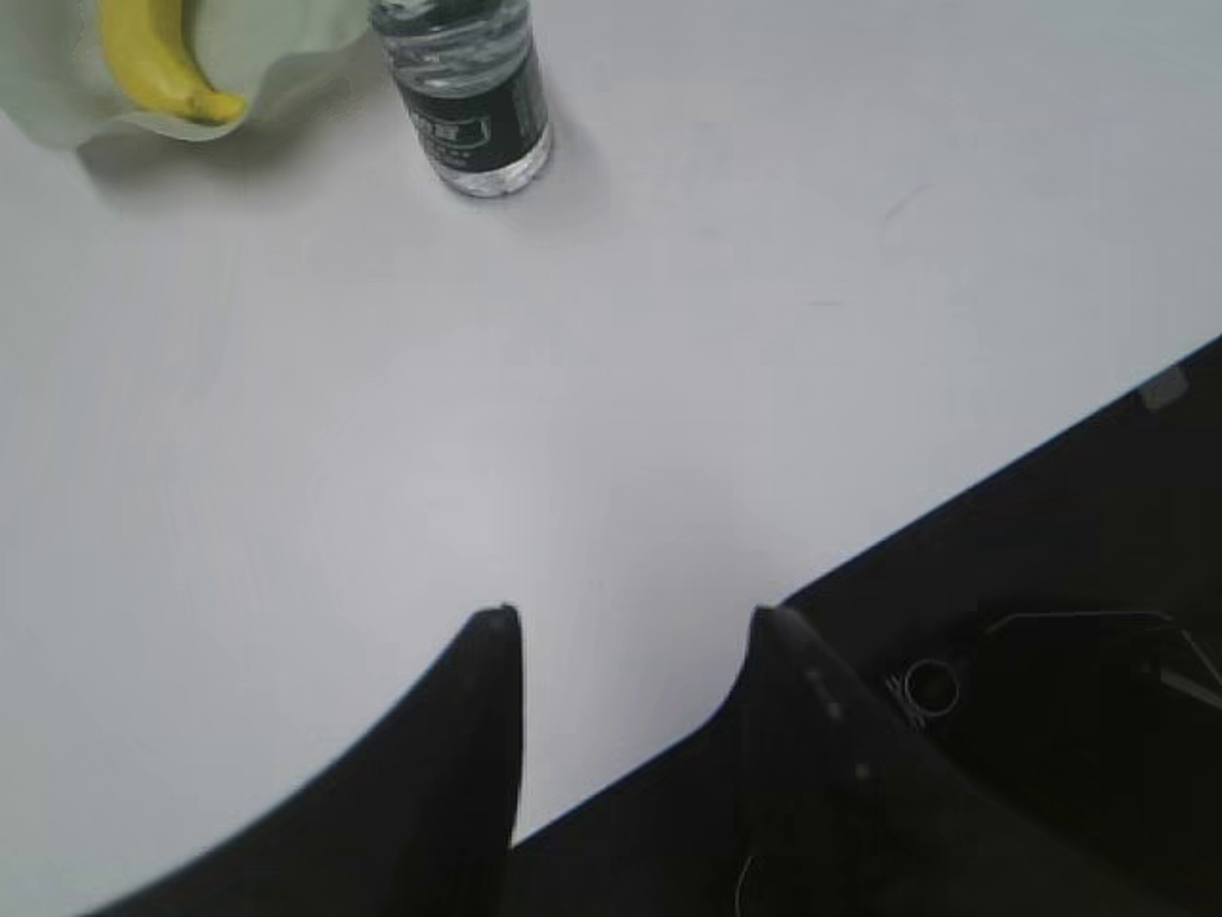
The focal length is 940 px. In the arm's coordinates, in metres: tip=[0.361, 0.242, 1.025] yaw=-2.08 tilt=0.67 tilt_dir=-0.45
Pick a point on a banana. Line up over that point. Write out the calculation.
Banana: pixel (149, 62)
Spot straight below the gripper: (649, 709)
Error right in the image ≈ -0.225 m
Error up in the image ≈ 0.280 m
Image right, in the arm's axes = (cos(yaw), sin(yaw)) = (cos(-2.08), sin(-2.08)) = (-0.487, -0.873)
Image up, in the arm's axes = (-sin(yaw), cos(yaw)) = (0.873, -0.487)
Move = error right × image right + error up × image up = -0.225 × (-0.487, -0.873) + 0.280 × (0.873, -0.487) = (0.354, 0.060) m
Goal = tip + move = (0.361, 0.242) + (0.354, 0.060) = (0.715, 0.302) m
Distance to move = √(0.354² + 0.060²) = 0.359 m
Already lined up (within 0.02 m)? 0.359 ≥ 0.02, so no
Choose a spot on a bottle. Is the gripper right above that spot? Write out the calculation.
Bottle: pixel (461, 56)
Spot straight below the gripper: (649, 709)
Error right in the image ≈ -0.068 m
Error up in the image ≈ 0.228 m
Image right, in the arm's axes = (cos(yaw), sin(yaw)) = (cos(-2.08), sin(-2.08)) = (-0.487, -0.873)
Image up, in the arm's axes = (-sin(yaw), cos(yaw)) = (0.873, -0.487)
Move = error right × image right + error up × image up = -0.068 × (-0.487, -0.873) + 0.228 × (0.873, -0.487) = (0.232, -0.052) m
Goal = tip + move = (0.361, 0.242) + (0.232, -0.052) = (0.593, 0.190) m
Distance to move = √(0.232² + (-0.052)²) = 0.238 m
Lined up (within 0.02 m)? 0.238 ≥ 0.02, so no
